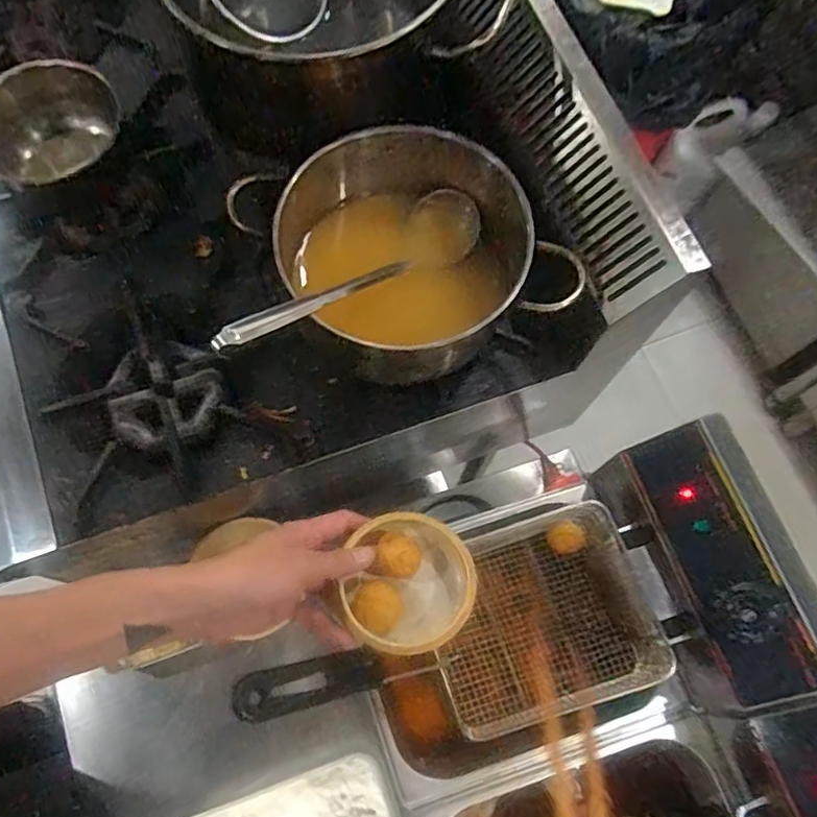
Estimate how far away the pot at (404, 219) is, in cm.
63.8
